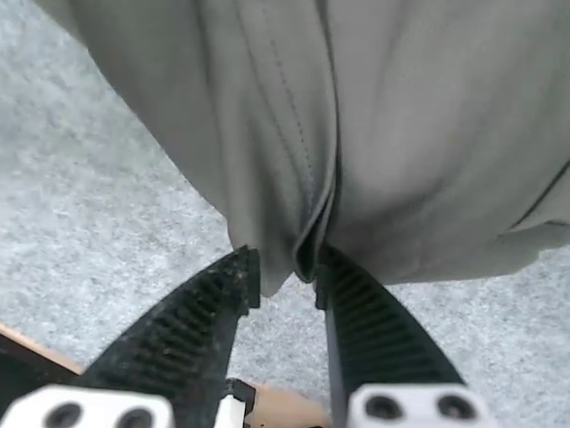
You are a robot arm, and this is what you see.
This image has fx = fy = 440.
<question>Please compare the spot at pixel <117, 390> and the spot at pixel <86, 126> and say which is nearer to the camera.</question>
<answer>the spot at pixel <117, 390></answer>
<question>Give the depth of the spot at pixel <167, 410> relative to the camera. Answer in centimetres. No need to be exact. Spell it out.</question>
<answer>seven centimetres</answer>
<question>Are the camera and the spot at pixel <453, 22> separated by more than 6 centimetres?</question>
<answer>yes</answer>
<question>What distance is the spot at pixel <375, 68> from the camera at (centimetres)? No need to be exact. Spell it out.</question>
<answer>twelve centimetres</answer>
